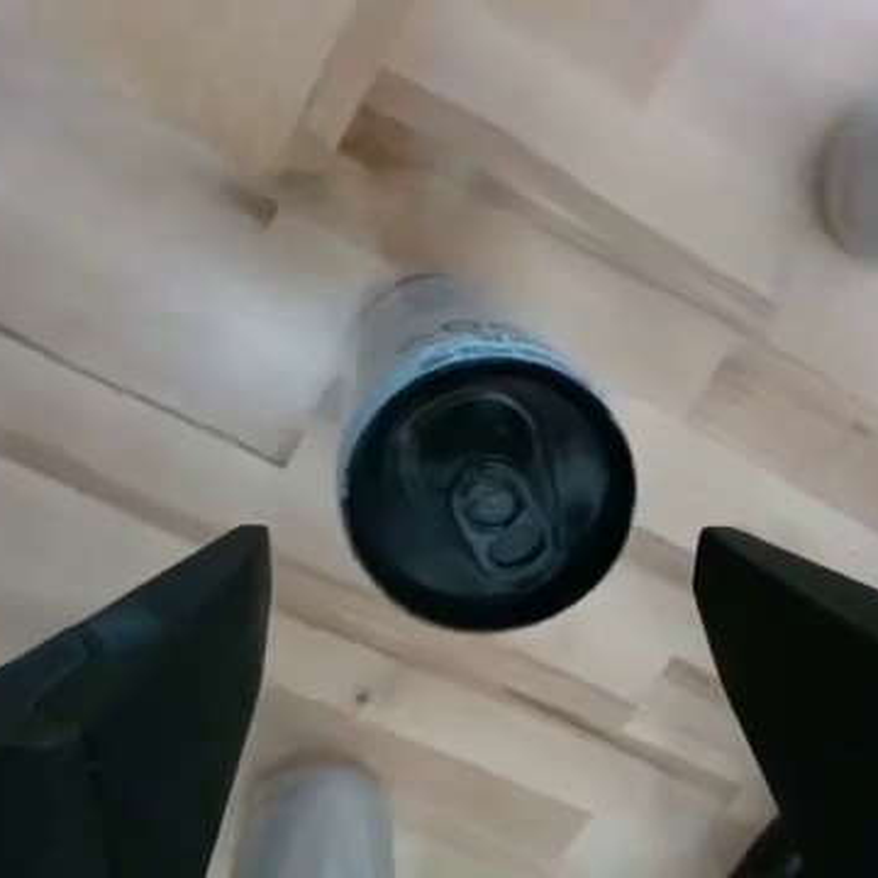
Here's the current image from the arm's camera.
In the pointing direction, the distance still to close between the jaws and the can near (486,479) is 3.9 centimetres.
